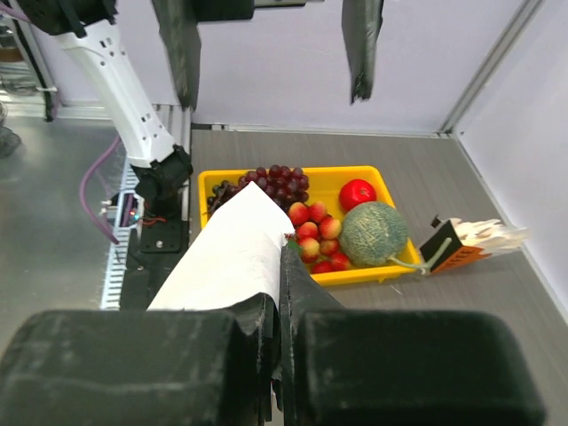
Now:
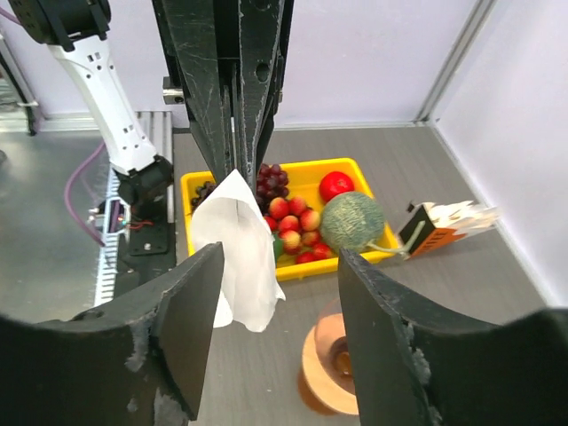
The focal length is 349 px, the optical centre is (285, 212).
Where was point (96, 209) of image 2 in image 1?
[108, 202]
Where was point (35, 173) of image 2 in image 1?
[49, 160]
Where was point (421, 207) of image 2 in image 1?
[447, 222]
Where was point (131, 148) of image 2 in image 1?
[150, 138]
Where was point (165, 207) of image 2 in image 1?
[180, 204]
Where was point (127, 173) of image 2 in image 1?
[148, 165]
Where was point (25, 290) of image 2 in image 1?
[30, 281]
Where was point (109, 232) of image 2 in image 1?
[121, 226]
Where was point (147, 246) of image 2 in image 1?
[159, 243]
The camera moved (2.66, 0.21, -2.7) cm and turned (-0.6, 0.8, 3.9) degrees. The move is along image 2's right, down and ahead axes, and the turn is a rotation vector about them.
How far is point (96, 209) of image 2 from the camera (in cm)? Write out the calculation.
Same point in image 1: (108, 202)
Lens distortion: small
Corrected for the turn = (108, 202) rotated by (0.6, -0.8, -3.9) degrees = (101, 211)
Disparity in x = 101 − 96 = 5 px, too small to triangulate
Estimated depth ≈ 67.1 cm
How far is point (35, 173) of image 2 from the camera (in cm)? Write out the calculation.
Same point in image 1: (49, 160)
Lens distortion: small
Corrected for the turn = (49, 160) rotated by (0.6, -0.8, -3.9) degrees = (38, 172)
Disparity in x = 38 − 35 = 3 px, too small to triangulate
Estimated depth ≈ 70.4 cm
